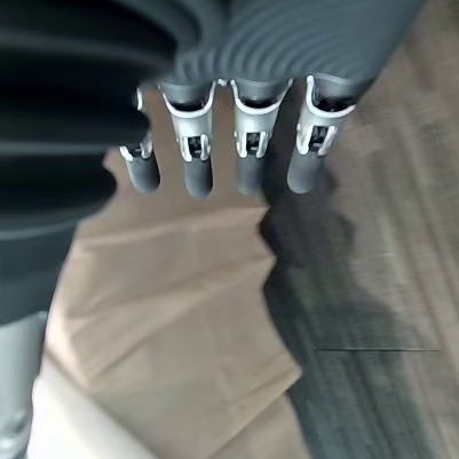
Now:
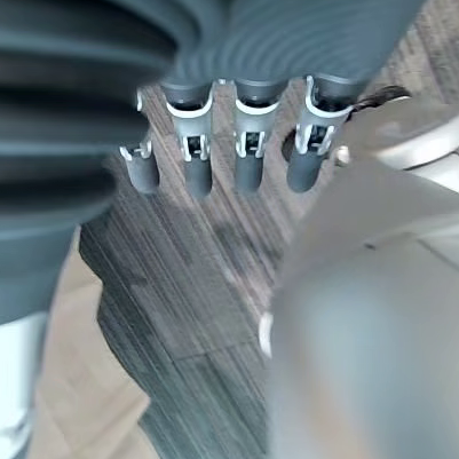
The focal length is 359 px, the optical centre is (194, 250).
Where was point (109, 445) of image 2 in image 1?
[262, 402]
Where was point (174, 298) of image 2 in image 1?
[331, 289]
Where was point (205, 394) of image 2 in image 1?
[343, 390]
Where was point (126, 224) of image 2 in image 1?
[296, 210]
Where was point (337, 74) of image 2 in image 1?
on the gripper
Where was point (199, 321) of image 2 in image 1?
[354, 317]
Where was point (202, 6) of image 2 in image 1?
on the gripper
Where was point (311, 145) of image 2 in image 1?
on the gripper
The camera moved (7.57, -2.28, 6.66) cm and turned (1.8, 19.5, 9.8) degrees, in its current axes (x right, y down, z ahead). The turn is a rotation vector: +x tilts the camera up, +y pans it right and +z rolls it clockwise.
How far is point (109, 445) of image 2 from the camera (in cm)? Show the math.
Same point in image 1: (262, 402)
Lens distortion: small
With the camera's turn undone = (262, 402) rotated by (-1.8, -19.5, -9.8) degrees = (165, 409)
Parallax in x = 165 − 109 = 56 px
Pixels from centre = 165 − 194 = -29 px
Depth = (focal length × move right − pixels from centre × move ahead) / parallax = (359 × 7.57 − (-29) × 6.66) / 56 = (2717.63 − (-193.14)) / 56 = 2910.77 / 56 = 52.0 cm
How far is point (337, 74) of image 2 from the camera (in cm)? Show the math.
Same point in image 1: it moves with the camera, so can't triangulate
Estimated depth ≈ 11.7 cm
